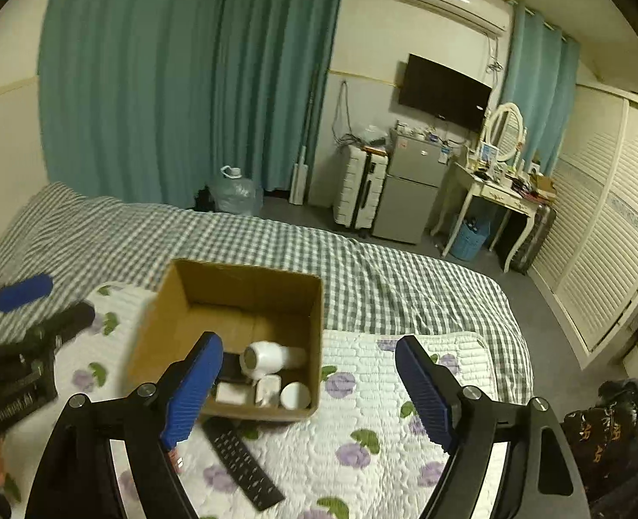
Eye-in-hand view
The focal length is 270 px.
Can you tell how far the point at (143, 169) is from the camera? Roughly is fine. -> Approx. 1.23 m
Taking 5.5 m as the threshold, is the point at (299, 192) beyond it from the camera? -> No
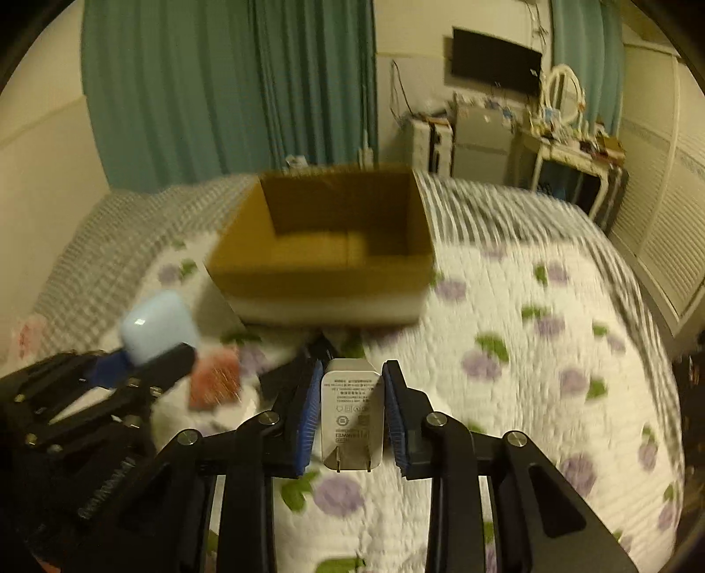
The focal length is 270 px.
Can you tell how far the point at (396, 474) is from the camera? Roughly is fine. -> Approx. 0.20 m
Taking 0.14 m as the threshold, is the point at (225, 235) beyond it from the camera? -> Yes
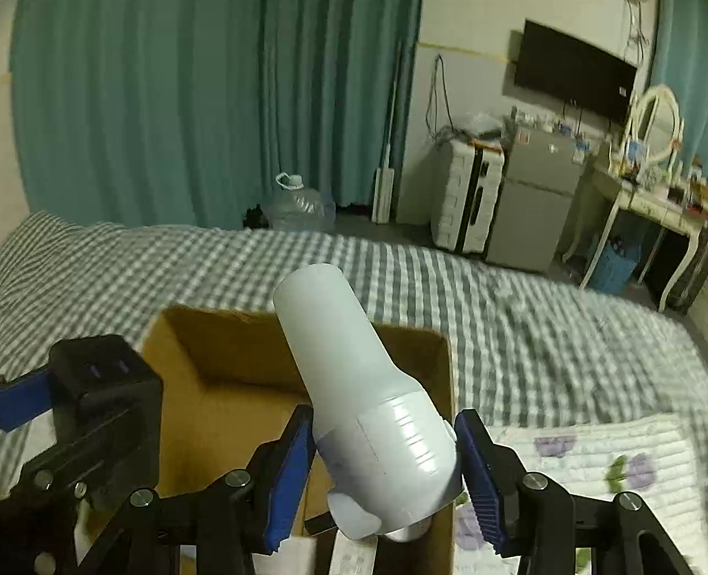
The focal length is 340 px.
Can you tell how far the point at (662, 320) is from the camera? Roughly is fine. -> Approx. 0.39 m
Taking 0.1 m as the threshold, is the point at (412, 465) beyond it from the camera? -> No
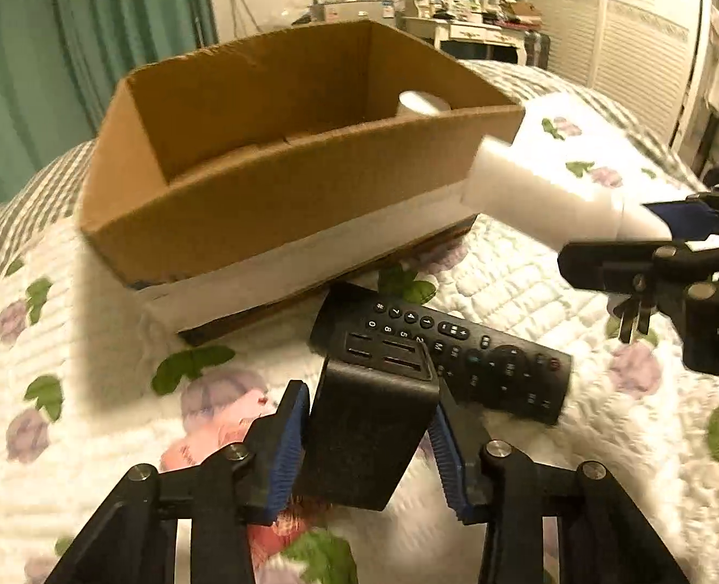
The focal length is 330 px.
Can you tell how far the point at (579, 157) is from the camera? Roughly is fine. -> Approx. 0.29 m
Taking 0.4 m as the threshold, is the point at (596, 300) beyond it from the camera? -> No
